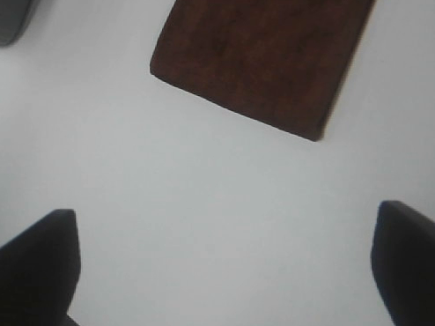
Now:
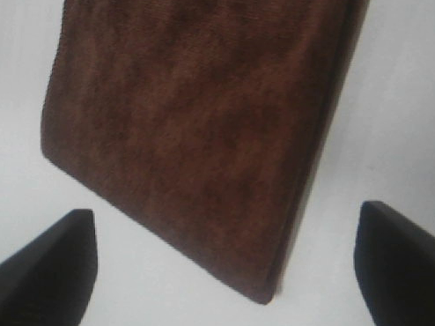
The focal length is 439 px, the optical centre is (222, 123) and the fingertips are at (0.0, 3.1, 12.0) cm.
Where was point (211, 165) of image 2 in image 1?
[286, 63]
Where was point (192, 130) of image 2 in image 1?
[274, 45]
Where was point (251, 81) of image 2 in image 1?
[317, 15]
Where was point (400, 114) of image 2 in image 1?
[399, 33]
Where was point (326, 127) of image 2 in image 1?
[359, 39]
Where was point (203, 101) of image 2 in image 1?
[284, 28]
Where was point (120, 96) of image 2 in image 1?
[222, 29]
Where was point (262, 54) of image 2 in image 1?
[326, 1]
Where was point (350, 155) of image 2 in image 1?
[371, 54]
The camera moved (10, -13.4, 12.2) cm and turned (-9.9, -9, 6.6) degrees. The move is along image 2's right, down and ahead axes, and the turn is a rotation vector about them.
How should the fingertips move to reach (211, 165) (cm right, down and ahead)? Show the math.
Match in image 1: (286, 63)
Lens distortion: small
Without the rotation = (286, 63) rotated by (9.9, 9, -6.6) degrees = (350, -32)
Disparity in y = -32 - 165 = -197 px
Pixels from centre = -32 - 123 = -155 px
Depth = (focal length * move down - pixels from centre * move ahead) / disparity = (439 * (-13.4) - (-155) * 12.2) / (-197) = (-5882.6 - (-1891)) / (-197) = -3991.6 / (-197) = 20.3 cm
Right of the camera = (x - centre x) * depth / focal length = (211 - 222) * 20.3 / 439 = -0.5 cm
Down from the camera = (y - centre y) * depth / focal length = (165 - 123) * 20.3 / 439 = 1.9 cm
Offset = (right, down, depth) - fingertips = (-0.5, 1.9, 20.3) - (0.0, 3.1, 12.0) = (-0.5, -1.2, 8.3) cm
Between the fingers? no
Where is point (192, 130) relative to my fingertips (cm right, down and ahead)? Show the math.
Match in image 1: (274, 45)
Lens distortion: small
Without the rotation = (274, 45) rotated by (9.9, 9, -6.6) degrees = (335, -51)
Disparity in y = -51 - 130 = -181 px
Pixels from centre = -51 - 123 = -174 px
Depth = (focal length * move down - pixels from centre * move ahead) / disparity = (439 * (-13.4) - (-174) * 12.2) / (-181) = (-5882.6 - (-2122.8)) / (-181) = -3759.8 / (-181) = 20.8 cm
Right of the camera = (x - centre x) * depth / focal length = (192 - 222) * 20.8 / 439 = -1.4 cm
Down from the camera = (y - centre y) * depth / focal length = (130 - 123) * 20.8 / 439 = 0.3 cm
Offset = (right, down, depth) - fingertips = (-1.4, 0.3, 20.8) - (0.0, 3.1, 12.0) = (-1.4, -2.8, 8.8) cm
Between the fingers? no
